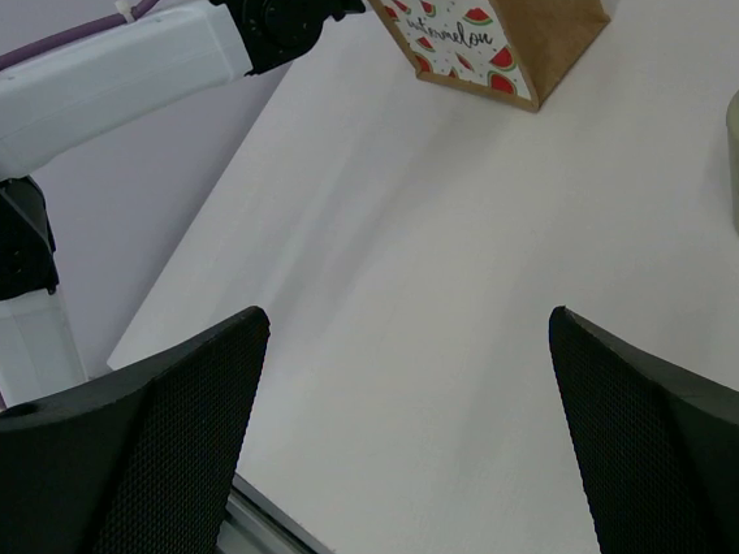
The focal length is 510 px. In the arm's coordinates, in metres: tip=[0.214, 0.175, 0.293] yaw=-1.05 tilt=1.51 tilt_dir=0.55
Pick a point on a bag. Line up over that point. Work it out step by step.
Bag: pixel (498, 17)
Where the gripper would land: (627, 479)
Offset right in the picture ≈ 0.003 m
Offset up in the picture ≈ 0.381 m
Picture right, in the arm's axes = (cos(yaw), sin(yaw)) = (cos(-1.05), sin(-1.05)) = (0.498, -0.867)
Picture up, in the arm's axes = (-sin(yaw), cos(yaw)) = (0.867, 0.498)
Move = offset right × picture right + offset up × picture up = 0.003 × (0.498, -0.867) + 0.381 × (0.867, 0.498) = (0.332, 0.187) m
Target = tip + move = (0.214, 0.175) + (0.332, 0.187) = (0.546, 0.362) m
Distance to move = √(0.332² + 0.187²) = 0.381 m
Lined up before the move (within 0.02 m)? 0.381 ≥ 0.02, so no
